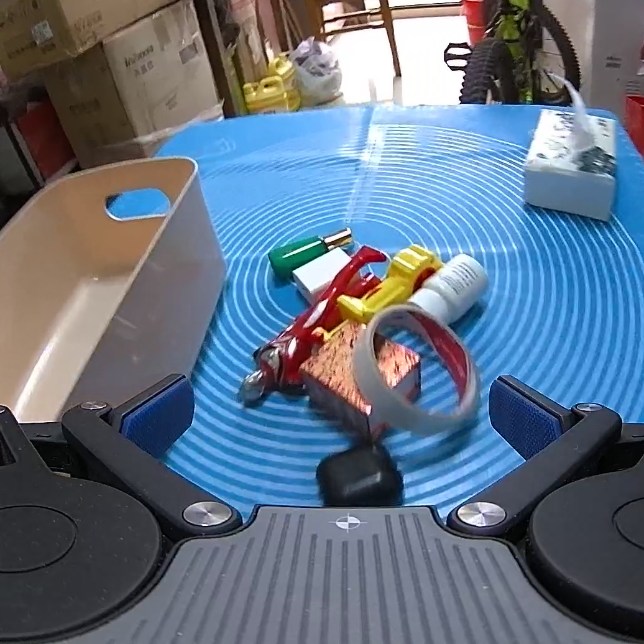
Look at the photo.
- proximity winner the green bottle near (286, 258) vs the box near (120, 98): the green bottle
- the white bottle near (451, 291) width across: 4 centimeters
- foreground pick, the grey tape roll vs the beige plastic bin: the grey tape roll
